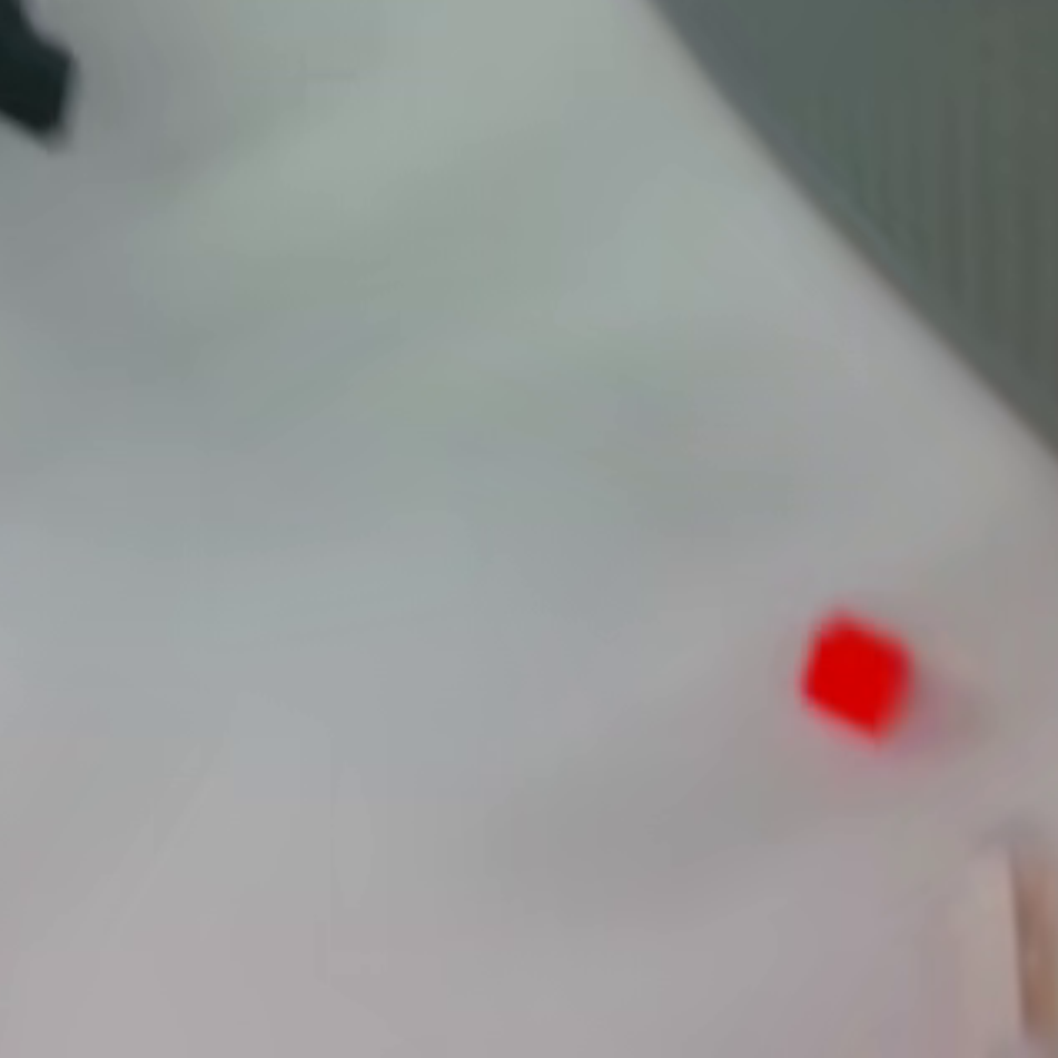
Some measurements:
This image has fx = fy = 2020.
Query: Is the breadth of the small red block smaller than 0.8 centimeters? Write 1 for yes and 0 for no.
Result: 0
